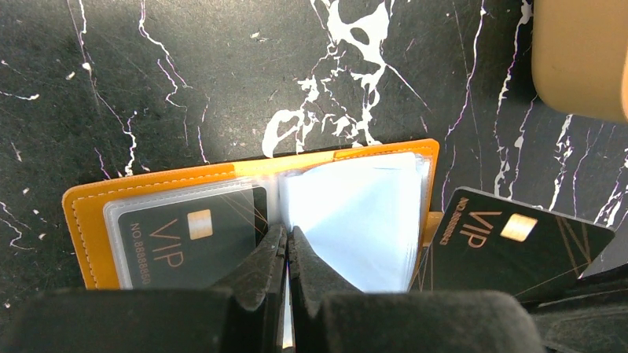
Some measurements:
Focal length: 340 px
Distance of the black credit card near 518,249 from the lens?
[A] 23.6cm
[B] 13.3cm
[B]
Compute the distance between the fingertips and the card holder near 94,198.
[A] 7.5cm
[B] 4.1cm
[A]
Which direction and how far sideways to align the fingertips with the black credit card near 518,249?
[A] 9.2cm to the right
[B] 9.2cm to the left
[A]
